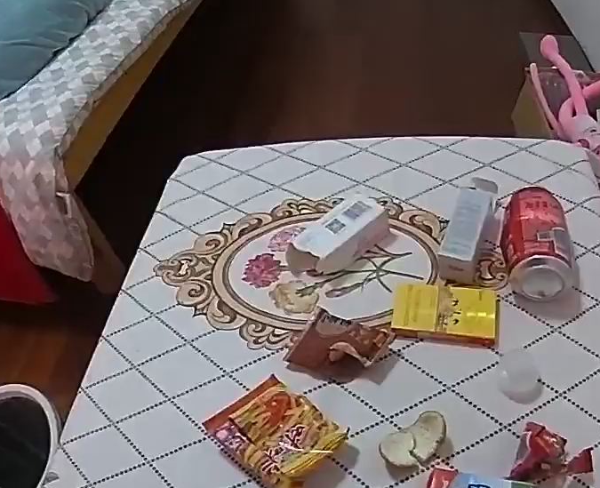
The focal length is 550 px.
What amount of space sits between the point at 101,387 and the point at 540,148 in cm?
58.7

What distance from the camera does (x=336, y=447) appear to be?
414 millimetres

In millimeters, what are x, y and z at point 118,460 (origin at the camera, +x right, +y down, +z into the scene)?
(-162, 197, 455)

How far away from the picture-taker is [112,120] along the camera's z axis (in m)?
1.160

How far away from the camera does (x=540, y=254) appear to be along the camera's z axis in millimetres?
456

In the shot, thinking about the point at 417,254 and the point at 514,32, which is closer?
the point at 417,254

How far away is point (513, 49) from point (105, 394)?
166.1cm

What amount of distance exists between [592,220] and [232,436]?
44.2 cm

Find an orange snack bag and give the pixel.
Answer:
(276, 438)

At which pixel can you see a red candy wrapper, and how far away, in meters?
(548, 452), 0.353 meters

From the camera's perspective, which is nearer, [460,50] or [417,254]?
[417,254]

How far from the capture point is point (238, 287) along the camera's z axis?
0.575 m

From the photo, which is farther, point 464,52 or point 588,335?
point 464,52

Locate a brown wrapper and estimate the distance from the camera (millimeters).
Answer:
(339, 340), 470 millimeters

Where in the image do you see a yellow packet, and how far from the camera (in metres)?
(445, 314), 0.489 metres

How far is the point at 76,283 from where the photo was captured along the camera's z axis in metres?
1.268

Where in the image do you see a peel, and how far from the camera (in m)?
[414, 438], 0.419 m

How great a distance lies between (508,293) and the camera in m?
0.505

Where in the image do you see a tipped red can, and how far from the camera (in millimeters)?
(539, 243), 468 millimeters

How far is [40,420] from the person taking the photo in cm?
77.4

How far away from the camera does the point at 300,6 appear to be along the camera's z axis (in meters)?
2.136

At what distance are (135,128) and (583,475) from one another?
1.636 meters

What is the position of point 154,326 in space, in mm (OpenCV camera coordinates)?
(-153, 87, 560)
